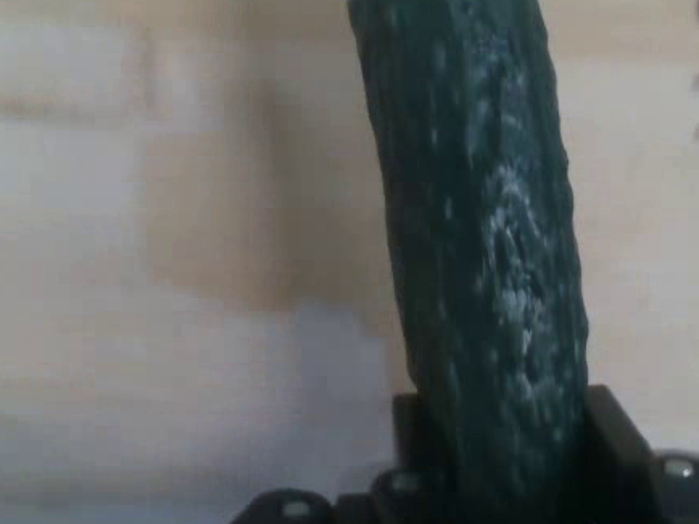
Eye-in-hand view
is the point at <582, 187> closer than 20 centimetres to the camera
no
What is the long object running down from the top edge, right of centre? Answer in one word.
Cucumber
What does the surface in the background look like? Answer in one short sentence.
It looks like a pale, light-coloured wooden surface.
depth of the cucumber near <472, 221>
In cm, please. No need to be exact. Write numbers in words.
sixteen centimetres
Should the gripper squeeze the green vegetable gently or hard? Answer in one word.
Gently
